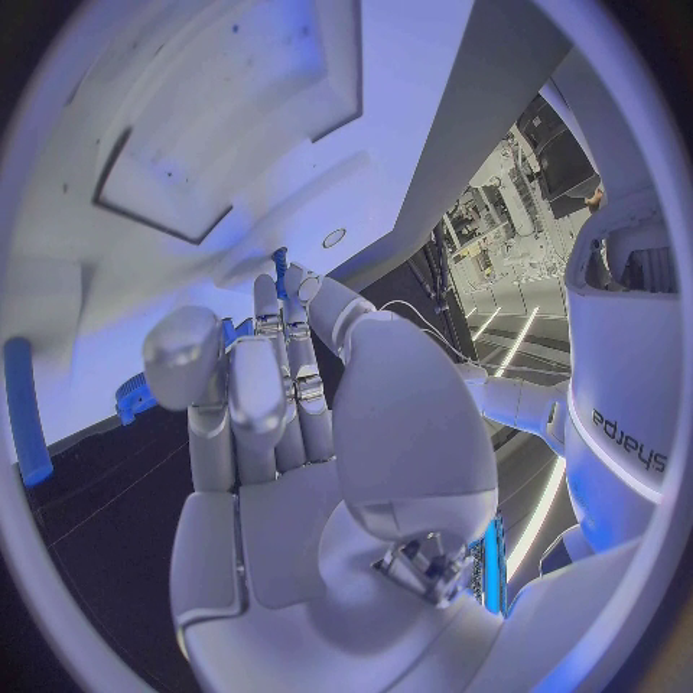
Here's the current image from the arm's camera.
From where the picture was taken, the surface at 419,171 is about 13.1 centimetres away.
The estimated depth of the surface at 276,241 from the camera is 11.2 centimetres.
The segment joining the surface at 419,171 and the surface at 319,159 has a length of 10.9 centimetres.
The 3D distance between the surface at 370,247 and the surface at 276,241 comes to 18.5 centimetres.
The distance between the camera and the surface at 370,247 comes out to 26.5 centimetres.
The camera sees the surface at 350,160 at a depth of 8.5 centimetres.
